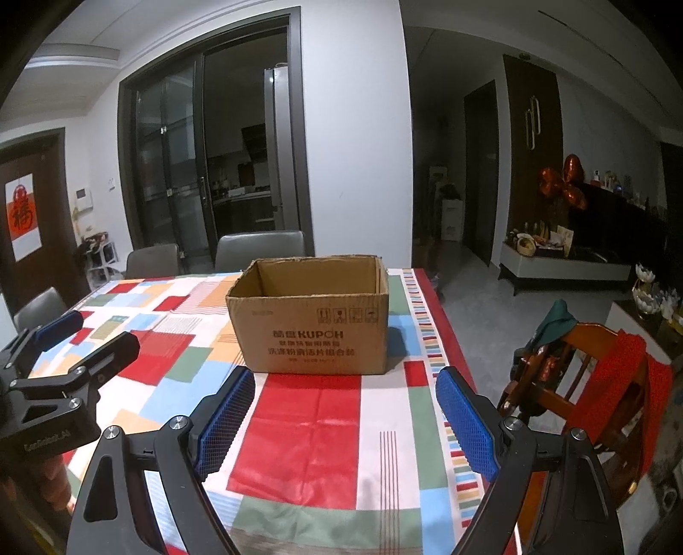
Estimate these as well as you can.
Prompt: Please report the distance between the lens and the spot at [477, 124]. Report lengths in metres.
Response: approximately 2.410 m

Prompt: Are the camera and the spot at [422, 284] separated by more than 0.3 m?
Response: yes

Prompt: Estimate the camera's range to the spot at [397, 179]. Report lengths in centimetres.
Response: approximately 137.4 cm

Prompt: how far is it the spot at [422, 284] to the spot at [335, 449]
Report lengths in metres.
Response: approximately 0.516 m

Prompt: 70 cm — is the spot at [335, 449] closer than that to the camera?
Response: yes

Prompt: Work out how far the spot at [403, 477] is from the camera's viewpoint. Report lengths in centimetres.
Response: approximately 25.1 cm

